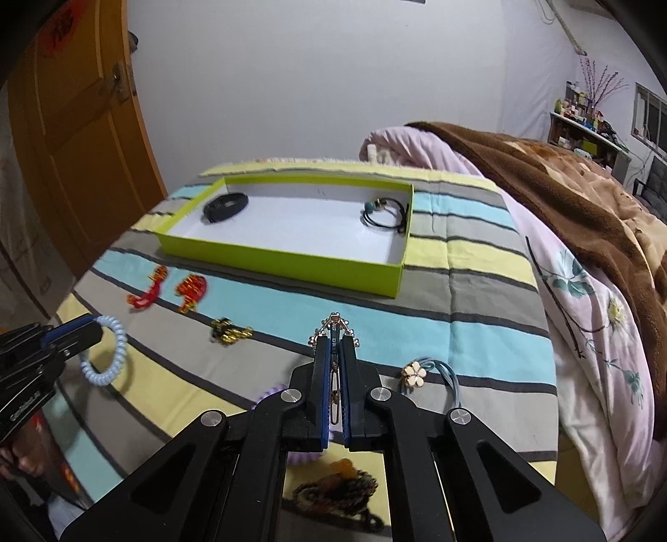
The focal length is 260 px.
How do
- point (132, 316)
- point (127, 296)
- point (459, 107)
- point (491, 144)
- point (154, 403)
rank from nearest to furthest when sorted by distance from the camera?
point (154, 403)
point (132, 316)
point (127, 296)
point (491, 144)
point (459, 107)

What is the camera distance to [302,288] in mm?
215

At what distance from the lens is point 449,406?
134mm

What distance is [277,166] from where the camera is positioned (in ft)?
1.413

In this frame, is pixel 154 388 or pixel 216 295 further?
pixel 216 295

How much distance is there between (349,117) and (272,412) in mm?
1394

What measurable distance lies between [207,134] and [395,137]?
98.8 centimetres

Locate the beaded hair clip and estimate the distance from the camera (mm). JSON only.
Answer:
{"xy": [334, 329], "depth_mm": 136}

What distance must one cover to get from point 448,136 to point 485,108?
1200 mm

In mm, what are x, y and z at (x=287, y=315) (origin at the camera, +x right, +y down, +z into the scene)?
(-35, 28, 197)

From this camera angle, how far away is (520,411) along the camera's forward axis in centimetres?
11.8

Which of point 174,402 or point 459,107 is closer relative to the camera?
point 174,402

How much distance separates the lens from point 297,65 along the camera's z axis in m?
0.892

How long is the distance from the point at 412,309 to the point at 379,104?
4.371ft

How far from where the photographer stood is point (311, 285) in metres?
0.217

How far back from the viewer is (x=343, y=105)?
108.8 centimetres

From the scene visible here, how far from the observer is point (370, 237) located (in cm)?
25.7

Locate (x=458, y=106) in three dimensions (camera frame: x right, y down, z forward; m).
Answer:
(0.766, -1.046, 1.143)
